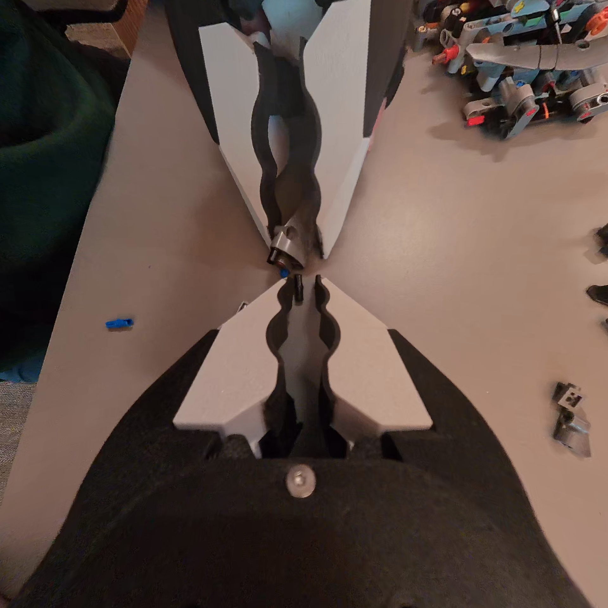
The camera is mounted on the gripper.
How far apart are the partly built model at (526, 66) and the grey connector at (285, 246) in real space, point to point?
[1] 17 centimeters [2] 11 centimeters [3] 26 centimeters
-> [1]
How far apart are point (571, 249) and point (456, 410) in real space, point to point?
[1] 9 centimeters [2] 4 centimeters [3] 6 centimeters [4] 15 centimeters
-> [4]
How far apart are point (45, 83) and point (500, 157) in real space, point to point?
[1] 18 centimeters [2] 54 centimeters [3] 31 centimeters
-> [3]
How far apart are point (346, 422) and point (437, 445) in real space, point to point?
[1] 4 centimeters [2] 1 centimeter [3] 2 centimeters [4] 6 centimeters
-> [3]
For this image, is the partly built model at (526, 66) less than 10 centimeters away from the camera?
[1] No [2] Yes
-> [1]
